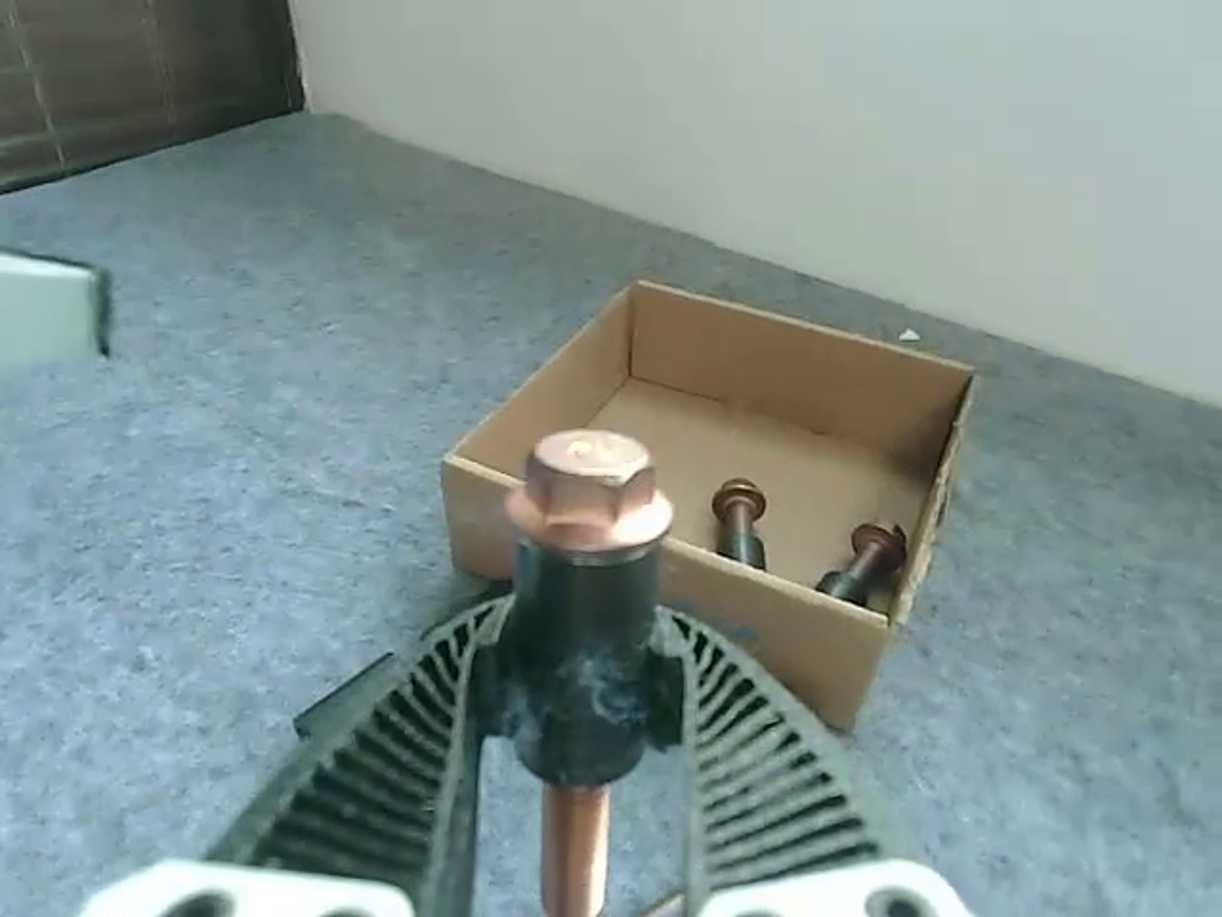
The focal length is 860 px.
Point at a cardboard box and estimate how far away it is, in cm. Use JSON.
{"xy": [837, 421], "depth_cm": 37.6}
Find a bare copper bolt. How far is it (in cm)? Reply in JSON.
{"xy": [739, 505], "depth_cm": 32.3}
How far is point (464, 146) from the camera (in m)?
0.633
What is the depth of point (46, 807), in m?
0.244
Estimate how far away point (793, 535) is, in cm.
33.5
